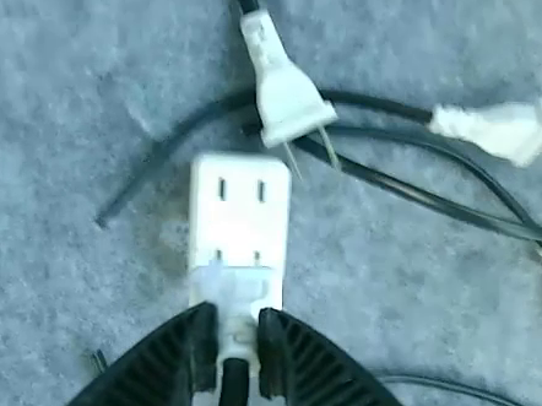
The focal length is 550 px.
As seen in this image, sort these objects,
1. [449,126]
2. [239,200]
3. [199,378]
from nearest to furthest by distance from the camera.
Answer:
[199,378]
[239,200]
[449,126]

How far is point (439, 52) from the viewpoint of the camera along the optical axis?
19.3cm

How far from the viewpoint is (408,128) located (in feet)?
0.637

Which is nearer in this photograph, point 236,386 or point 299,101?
point 236,386

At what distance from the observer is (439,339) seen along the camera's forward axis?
0.684 ft

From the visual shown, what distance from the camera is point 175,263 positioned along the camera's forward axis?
7.28 inches

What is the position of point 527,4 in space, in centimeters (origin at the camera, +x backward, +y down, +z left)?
(-19.7, -7.0, -9.1)

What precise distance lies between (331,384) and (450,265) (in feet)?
0.393

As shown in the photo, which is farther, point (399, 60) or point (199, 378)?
point (399, 60)

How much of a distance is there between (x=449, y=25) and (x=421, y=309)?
102 millimetres

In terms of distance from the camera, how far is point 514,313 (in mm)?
214

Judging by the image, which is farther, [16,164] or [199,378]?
[16,164]

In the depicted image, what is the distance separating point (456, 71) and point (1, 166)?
0.502ft

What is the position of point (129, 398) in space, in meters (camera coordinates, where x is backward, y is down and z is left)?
(-0.095, 0.034, 0.025)

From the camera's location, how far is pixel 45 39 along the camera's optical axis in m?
0.169

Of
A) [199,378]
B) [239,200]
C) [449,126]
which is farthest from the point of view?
[449,126]

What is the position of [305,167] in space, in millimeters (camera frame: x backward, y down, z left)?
(-189, -12, -12)

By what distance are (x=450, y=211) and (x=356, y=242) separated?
0.035m

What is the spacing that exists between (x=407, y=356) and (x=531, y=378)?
56 millimetres

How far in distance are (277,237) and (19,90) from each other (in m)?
0.089

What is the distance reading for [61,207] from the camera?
176 millimetres

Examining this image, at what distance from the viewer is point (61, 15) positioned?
169 mm

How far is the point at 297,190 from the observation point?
190 mm
